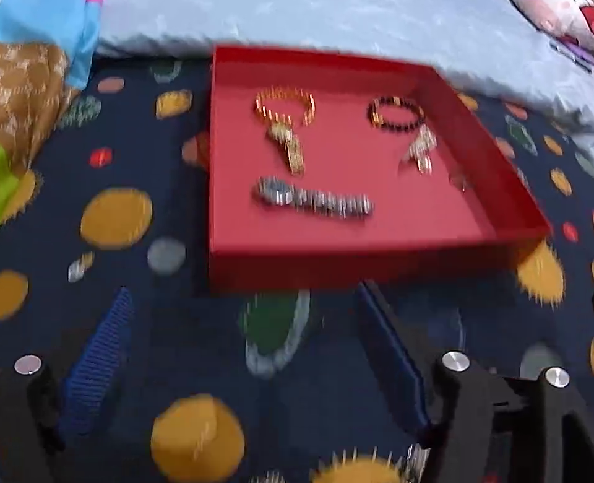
the surface at (370,371)-to-silver watch located at (314,199) depth gap ... 61 mm
camera depth of the red tray located at (370,255) ... 205 mm
the gold watch located at (288,137) camera range ... 309 mm
